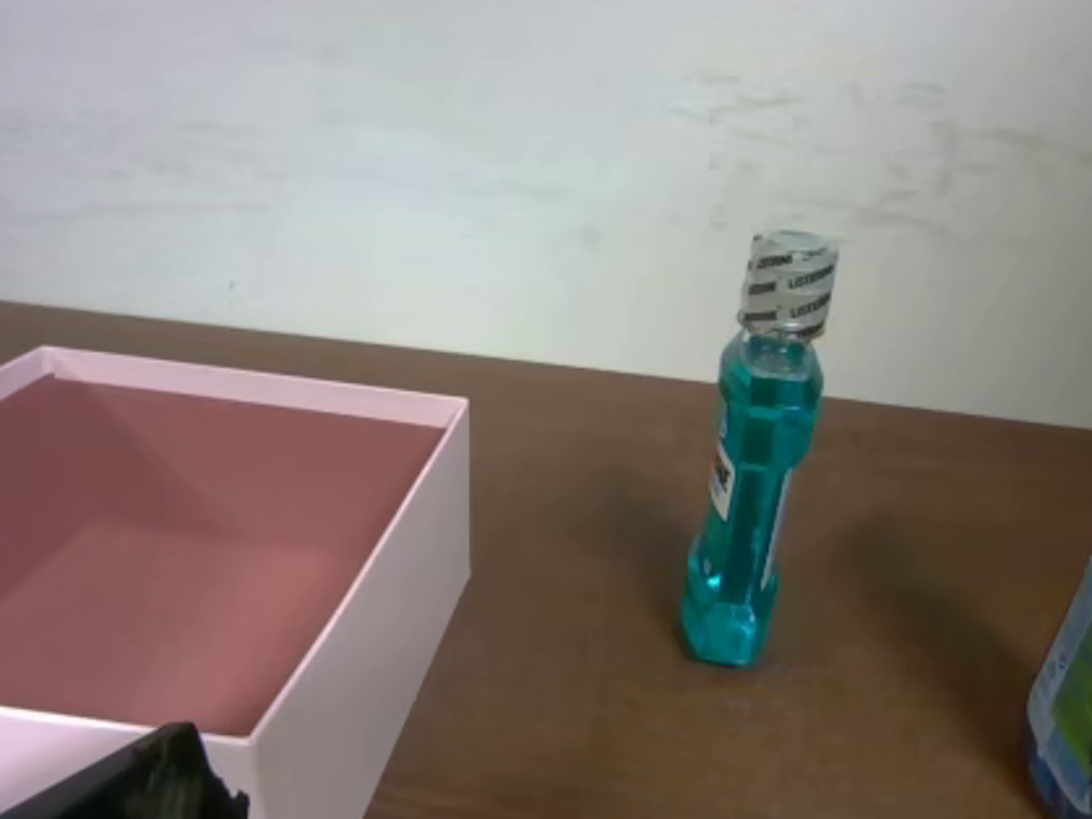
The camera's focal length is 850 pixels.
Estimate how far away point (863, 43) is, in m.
0.514
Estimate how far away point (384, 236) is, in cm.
60.2
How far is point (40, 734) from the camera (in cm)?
19.3
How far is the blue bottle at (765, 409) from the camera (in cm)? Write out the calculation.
True span ≈ 17.7 cm
Edges: (725, 663), (795, 230)
Span in the image = √((795 - 725)² + (663 - 230)²) = 439 px
Depth = focal length · true span / span in the image = 850 · 17.7 / 439 = 34.3 cm
